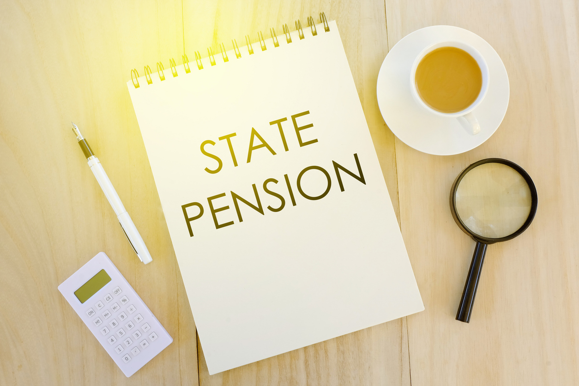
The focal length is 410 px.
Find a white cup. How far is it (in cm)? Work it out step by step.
Pixel: (469, 110)
Edges: (435, 43), (477, 133)
Apparent size = sqrt((477 - 435)^2 + (133 - 43)^2) = 99 px
True size: about 8.8 cm
Distance = focal length * true size / apparent size = 410 * 8.8 / 99 = 36.4 cm
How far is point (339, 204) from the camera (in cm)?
39.6
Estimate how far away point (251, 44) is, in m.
0.401
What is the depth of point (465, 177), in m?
0.391
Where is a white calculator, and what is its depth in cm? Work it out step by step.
Pixel: (115, 314)
Edges: (80, 268), (150, 359)
Apparent size = sqrt((150 - 80)^2 + (359 - 268)^2) = 115 px
True size: about 11.3 cm
Distance = focal length * true size / apparent size = 410 * 11.3 / 115 = 40.3 cm
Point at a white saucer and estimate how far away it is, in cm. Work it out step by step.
Pixel: (426, 121)
Edges: (378, 74), (501, 120)
Apparent size = sqrt((501 - 378)^2 + (120 - 74)^2) = 131 px
True size: about 12.4 cm
Distance = focal length * true size / apparent size = 410 * 12.4 / 131 = 38.8 cm
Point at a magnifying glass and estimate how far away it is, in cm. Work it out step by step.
Pixel: (490, 212)
Edges: (461, 321), (505, 160)
Apparent size = sqrt((505 - 461)^2 + (321 - 160)^2) = 167 px
True size: about 15.8 cm
Distance = focal length * true size / apparent size = 410 * 15.8 / 167 = 38.8 cm
